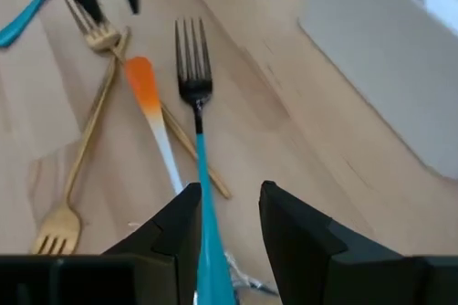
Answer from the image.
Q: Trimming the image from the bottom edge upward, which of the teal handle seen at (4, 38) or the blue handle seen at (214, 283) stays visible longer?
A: The teal handle
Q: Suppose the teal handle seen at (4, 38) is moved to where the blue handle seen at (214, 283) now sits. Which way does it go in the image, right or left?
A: Right
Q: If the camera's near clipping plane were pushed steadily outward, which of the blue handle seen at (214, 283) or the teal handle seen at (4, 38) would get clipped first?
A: The blue handle
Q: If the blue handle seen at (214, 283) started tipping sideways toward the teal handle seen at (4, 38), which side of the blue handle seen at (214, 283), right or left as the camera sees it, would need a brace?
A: Left
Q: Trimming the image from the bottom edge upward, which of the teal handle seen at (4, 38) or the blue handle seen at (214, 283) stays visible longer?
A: The teal handle
